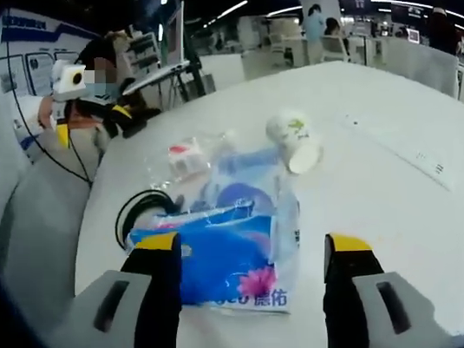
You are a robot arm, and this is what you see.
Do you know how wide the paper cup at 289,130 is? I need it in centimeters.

Around 5.0 centimeters across.

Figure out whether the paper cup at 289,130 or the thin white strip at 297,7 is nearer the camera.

The paper cup, I think.

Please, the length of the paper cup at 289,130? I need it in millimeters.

Roughly 92 millimeters at its longest.

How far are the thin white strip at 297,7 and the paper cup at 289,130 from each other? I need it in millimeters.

Somewhere around 5129 millimeters.

